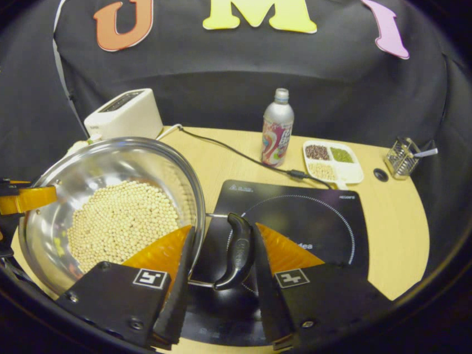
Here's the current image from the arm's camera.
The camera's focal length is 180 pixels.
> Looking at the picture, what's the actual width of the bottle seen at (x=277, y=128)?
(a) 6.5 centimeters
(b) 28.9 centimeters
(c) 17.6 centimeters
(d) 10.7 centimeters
a
